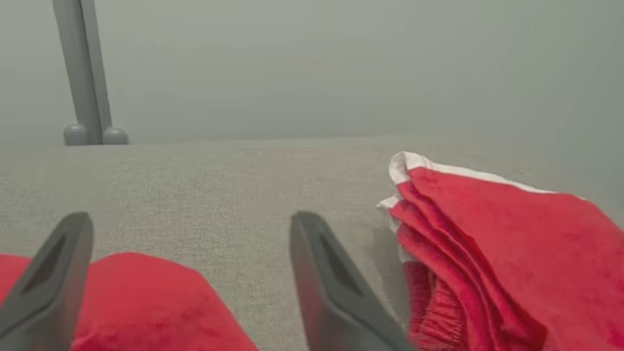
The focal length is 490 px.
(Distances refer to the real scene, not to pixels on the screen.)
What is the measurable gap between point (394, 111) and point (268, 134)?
186mm

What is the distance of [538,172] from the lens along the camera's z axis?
1.519 ft

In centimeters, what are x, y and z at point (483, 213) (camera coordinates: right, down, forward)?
(8.9, 2.1, 29.5)

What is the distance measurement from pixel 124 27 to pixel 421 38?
404 millimetres

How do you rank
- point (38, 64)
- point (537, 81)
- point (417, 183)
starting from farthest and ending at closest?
point (537, 81) → point (38, 64) → point (417, 183)

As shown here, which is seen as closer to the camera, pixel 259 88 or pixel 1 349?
pixel 1 349

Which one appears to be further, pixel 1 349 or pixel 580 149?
pixel 580 149

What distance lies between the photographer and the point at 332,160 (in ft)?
1.450

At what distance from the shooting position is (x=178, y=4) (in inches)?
24.89

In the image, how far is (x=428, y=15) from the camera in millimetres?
708

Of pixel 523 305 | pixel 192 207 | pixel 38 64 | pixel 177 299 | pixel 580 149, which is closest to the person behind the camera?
pixel 177 299

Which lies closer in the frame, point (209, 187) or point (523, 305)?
point (523, 305)

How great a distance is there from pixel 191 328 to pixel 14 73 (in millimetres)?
635

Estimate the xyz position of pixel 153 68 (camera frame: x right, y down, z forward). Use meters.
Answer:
(-0.225, -0.154, 0.673)

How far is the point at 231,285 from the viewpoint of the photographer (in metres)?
0.286

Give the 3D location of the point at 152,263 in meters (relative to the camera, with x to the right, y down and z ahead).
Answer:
(-0.069, 0.038, 0.203)

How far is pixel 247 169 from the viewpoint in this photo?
414mm

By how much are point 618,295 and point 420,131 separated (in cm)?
51.9

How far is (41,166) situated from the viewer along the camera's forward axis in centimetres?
38.3

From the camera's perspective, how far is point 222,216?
1.128ft

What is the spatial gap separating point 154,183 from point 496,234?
236mm

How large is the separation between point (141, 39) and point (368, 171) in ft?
1.307

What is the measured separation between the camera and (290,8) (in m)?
0.666
